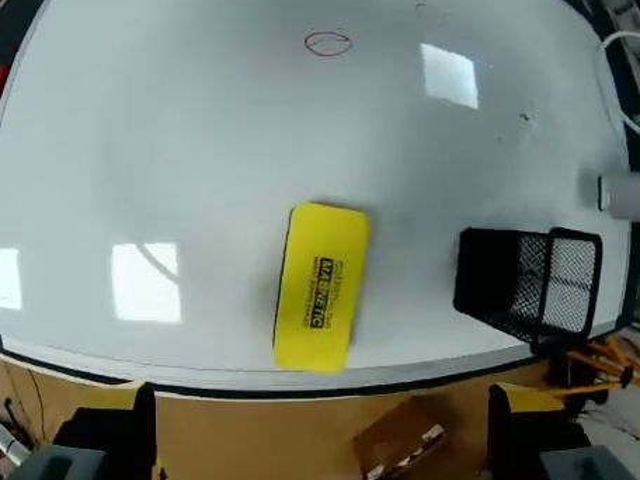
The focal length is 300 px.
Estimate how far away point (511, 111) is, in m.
0.222
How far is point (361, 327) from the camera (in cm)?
22.0
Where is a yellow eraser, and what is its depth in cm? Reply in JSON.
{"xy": [324, 253], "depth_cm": 18.2}
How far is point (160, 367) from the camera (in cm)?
19.8
